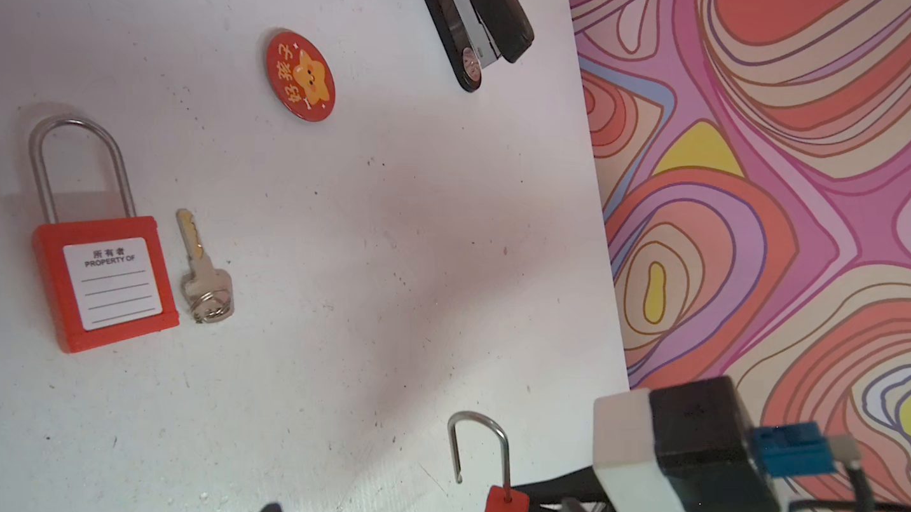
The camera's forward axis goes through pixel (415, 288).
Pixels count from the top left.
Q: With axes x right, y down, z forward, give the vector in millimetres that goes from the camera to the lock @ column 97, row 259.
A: (-125, -10, 164)
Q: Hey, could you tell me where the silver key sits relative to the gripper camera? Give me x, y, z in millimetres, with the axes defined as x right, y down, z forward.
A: (-105, -1, 210)
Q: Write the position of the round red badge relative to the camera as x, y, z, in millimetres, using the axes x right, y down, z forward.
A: (-73, -118, 259)
